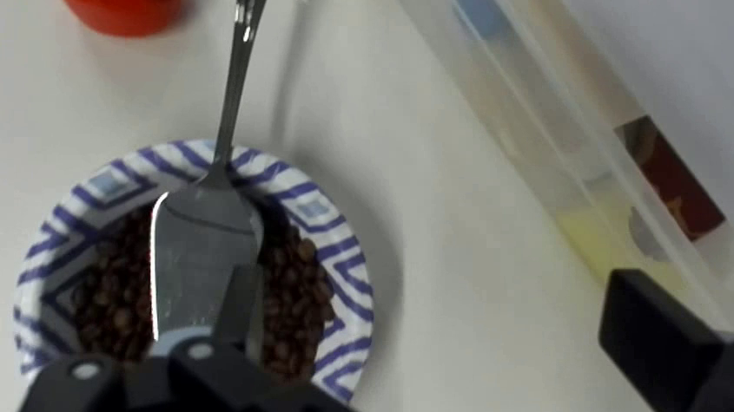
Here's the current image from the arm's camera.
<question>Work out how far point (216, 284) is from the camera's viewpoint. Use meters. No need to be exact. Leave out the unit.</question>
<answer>0.25</answer>
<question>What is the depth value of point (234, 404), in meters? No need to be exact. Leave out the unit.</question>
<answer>0.09</answer>
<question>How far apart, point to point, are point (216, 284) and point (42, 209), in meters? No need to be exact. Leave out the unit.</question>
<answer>0.10</answer>
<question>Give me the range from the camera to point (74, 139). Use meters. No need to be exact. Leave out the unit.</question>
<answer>0.29</answer>
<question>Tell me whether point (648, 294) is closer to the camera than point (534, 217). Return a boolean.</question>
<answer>true</answer>
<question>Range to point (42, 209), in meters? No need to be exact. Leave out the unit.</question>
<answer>0.29</answer>
